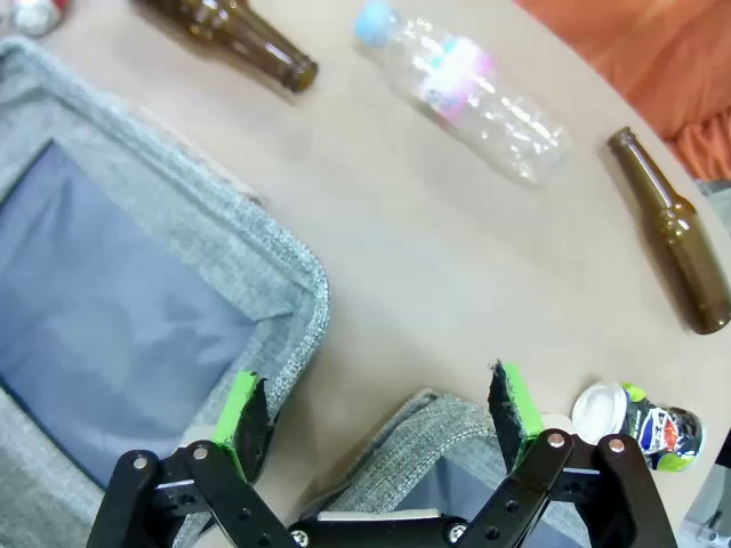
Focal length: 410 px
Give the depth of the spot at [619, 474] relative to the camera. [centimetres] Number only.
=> 7.8
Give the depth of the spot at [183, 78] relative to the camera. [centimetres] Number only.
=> 26.0
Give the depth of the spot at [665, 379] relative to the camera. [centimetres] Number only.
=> 30.0
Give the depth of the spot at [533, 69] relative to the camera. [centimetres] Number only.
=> 30.4
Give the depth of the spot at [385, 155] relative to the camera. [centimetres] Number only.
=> 27.6
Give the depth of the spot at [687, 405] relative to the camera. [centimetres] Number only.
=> 30.4
